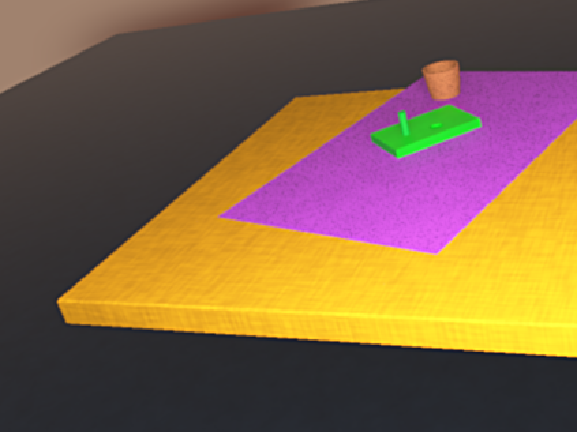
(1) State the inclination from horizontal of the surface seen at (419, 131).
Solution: approximately 0 degrees
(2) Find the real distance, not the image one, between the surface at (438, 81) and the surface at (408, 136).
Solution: approximately 137 millimeters
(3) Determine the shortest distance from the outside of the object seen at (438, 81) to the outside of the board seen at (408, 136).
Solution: approximately 47 millimeters
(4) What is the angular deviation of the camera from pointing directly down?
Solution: approximately 65 degrees
